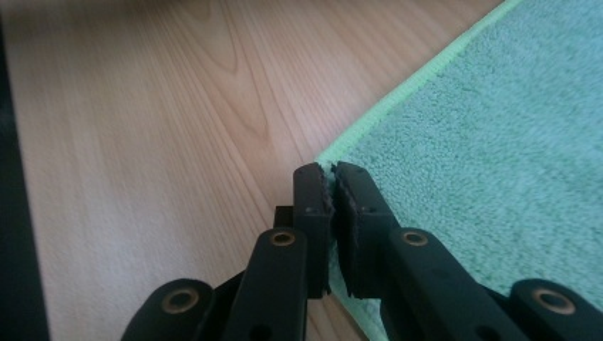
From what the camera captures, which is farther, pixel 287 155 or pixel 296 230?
pixel 287 155

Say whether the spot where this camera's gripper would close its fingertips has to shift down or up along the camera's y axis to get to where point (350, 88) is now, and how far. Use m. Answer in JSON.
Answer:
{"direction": "up", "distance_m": 0.044}

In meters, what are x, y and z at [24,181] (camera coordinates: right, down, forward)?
(-0.116, 0.005, 0.129)

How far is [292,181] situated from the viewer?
0.416 ft

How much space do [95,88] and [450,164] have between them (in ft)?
0.523

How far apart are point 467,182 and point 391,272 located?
0.180 feet

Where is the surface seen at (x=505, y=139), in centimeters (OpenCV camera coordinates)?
(7.5, -1.1, 11.3)

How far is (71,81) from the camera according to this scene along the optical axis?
0.148 metres

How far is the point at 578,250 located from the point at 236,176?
0.385 ft

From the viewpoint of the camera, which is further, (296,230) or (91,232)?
(91,232)

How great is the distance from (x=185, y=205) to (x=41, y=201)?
0.197ft

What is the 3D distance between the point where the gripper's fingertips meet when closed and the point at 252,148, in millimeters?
39

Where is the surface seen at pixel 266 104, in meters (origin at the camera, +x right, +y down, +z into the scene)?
(-0.016, -0.030, 0.141)

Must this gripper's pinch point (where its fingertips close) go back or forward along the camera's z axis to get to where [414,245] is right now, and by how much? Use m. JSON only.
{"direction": "back", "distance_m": 0.045}

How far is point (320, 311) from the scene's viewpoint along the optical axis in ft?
0.337

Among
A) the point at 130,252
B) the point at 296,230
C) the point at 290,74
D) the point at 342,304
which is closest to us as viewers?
the point at 296,230

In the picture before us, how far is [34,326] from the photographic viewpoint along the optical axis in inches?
4.27

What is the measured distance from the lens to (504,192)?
10.1cm

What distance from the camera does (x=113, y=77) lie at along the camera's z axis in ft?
0.489

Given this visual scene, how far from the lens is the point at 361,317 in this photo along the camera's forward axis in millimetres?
92

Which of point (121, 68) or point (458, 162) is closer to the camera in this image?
point (458, 162)

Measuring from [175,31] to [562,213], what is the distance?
181mm

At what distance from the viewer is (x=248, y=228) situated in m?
0.120

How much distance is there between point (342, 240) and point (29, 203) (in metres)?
0.129

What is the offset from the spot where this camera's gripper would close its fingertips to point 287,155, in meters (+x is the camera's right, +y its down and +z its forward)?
(-0.014, -0.013, 0.019)

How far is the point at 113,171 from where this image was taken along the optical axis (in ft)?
0.427

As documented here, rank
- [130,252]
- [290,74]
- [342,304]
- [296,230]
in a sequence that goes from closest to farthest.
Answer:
[296,230]
[342,304]
[130,252]
[290,74]
